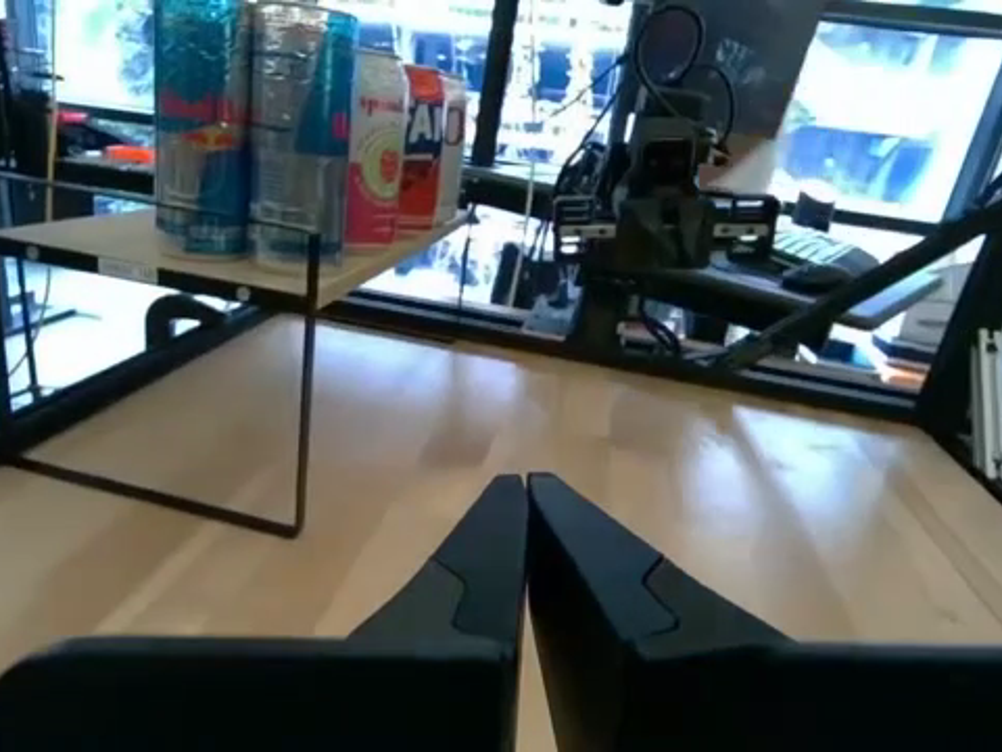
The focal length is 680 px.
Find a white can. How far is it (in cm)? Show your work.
Position in the image: (380, 80)
Opposite edges: (368, 248), (383, 52)
Size in the image = sqrt((383 - 368)^2 + (248 - 52)^2) = 197 px
Actual size: about 11.7 cm
Distance from the camera = focal length * actual size / size in the image = 680 * 11.7 / 197 = 40.4 cm
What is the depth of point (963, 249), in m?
0.66
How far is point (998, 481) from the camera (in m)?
0.58
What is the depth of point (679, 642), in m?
0.06
